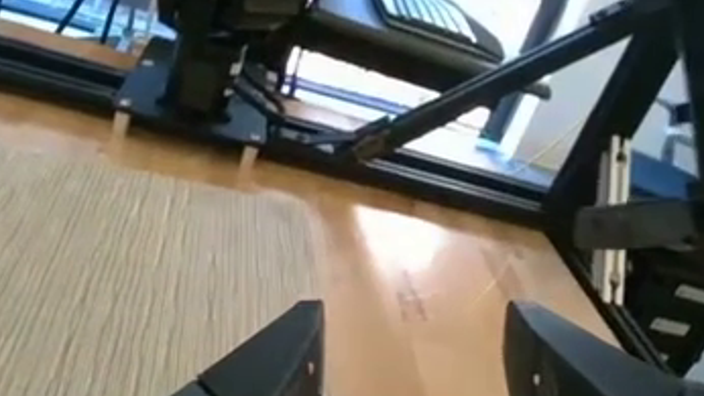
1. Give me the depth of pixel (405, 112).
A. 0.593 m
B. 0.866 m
A
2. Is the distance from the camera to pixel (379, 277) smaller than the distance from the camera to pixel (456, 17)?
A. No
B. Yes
B
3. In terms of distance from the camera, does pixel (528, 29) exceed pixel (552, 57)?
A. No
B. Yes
B
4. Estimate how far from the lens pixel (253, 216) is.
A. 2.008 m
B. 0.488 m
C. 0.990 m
B
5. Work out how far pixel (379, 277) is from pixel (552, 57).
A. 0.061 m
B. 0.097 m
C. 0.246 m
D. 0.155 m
C
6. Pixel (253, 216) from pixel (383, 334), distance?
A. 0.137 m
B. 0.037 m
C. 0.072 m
A
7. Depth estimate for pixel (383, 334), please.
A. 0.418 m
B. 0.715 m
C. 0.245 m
A
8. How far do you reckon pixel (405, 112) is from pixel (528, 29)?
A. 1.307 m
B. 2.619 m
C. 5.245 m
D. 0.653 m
B
